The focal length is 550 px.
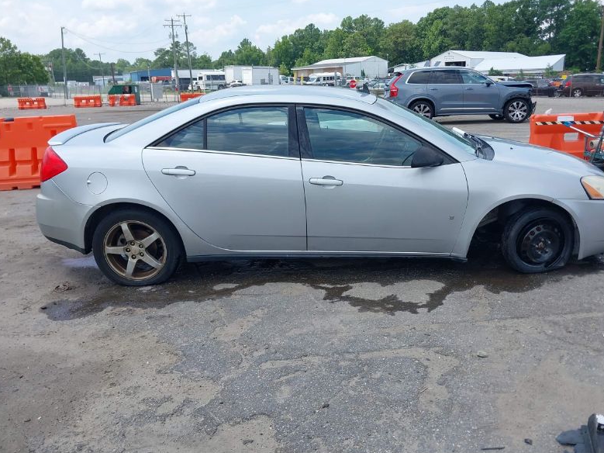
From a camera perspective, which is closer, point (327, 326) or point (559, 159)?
point (327, 326)

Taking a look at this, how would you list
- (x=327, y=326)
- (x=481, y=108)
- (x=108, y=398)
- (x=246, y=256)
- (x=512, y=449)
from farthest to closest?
(x=481, y=108)
(x=246, y=256)
(x=327, y=326)
(x=108, y=398)
(x=512, y=449)

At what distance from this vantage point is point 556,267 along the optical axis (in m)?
4.62

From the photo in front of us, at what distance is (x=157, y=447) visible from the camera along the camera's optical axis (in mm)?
2741

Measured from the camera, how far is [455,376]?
10.6 feet

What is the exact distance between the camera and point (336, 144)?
4.42 metres

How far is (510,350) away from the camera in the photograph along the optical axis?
3492mm

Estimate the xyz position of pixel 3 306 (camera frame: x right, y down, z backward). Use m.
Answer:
(-2.42, 0.65, -4.49)

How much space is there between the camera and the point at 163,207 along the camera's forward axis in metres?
4.43

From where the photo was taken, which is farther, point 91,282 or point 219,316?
point 91,282

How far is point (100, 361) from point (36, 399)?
0.47 meters

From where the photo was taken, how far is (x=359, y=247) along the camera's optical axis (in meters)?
4.47

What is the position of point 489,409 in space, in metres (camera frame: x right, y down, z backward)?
(1.00, 0.98, -2.93)

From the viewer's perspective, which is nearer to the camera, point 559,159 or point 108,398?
point 108,398

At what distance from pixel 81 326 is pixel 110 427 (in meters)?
1.36

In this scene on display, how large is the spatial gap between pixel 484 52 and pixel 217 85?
38.3 meters

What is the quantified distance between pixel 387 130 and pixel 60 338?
9.50ft

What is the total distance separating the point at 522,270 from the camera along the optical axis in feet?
15.2

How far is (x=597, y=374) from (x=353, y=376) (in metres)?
1.43

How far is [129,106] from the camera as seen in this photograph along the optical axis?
4095 cm

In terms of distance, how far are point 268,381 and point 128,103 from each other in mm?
42069

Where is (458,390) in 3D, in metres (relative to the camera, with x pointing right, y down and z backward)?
(0.89, 0.93, -3.10)

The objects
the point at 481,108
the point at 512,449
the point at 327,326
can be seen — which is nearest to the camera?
the point at 512,449
